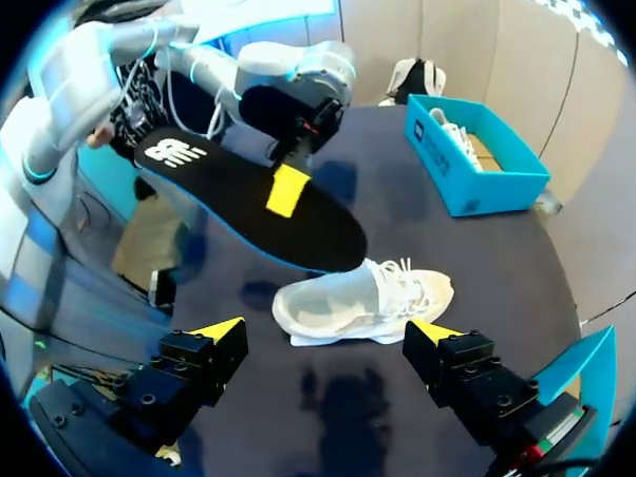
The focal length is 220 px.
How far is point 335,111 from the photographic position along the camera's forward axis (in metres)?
0.19

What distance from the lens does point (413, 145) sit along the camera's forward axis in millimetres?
580

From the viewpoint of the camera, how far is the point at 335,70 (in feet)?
0.79

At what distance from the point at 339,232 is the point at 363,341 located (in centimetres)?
22.0

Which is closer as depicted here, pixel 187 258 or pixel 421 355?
pixel 421 355

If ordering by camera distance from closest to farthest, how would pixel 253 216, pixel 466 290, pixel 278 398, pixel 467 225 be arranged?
1. pixel 253 216
2. pixel 278 398
3. pixel 466 290
4. pixel 467 225

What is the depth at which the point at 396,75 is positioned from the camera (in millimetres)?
1365

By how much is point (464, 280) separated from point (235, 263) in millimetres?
469

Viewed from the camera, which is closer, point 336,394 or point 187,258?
point 336,394

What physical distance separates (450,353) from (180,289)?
51.5 centimetres

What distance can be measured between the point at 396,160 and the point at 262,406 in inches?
25.47

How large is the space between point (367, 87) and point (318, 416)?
2.14 metres

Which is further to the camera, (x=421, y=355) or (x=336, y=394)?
(x=336, y=394)

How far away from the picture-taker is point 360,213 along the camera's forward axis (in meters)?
0.48

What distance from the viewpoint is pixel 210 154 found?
175mm

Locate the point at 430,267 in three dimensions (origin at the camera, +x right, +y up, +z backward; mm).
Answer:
(216, -56, -388)

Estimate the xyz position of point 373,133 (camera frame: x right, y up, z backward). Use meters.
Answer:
(0.176, 0.340, -0.645)

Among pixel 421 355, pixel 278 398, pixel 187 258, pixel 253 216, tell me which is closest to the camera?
pixel 421 355

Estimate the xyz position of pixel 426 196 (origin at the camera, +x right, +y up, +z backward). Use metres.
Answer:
(0.258, 0.101, -0.481)

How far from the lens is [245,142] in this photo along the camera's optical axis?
0.71m

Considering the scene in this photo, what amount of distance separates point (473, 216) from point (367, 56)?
1.72m

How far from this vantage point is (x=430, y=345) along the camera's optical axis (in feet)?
0.26

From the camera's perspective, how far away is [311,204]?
211mm
